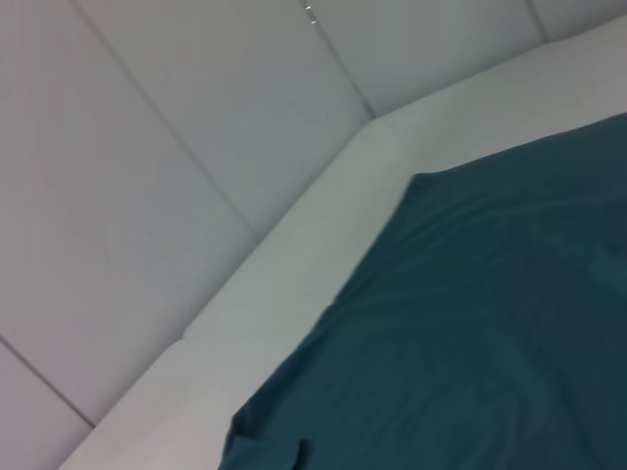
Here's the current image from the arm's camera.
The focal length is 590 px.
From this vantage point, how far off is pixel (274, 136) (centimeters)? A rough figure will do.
Roughly 104 cm.
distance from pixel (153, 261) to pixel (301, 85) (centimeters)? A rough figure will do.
Roughly 43 cm.
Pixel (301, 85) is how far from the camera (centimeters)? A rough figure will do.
Roughly 109 cm.
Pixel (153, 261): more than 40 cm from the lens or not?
Yes.
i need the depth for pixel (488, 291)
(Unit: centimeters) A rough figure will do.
Roughly 49 cm.
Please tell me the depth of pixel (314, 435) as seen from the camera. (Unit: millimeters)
Roughly 472 mm.
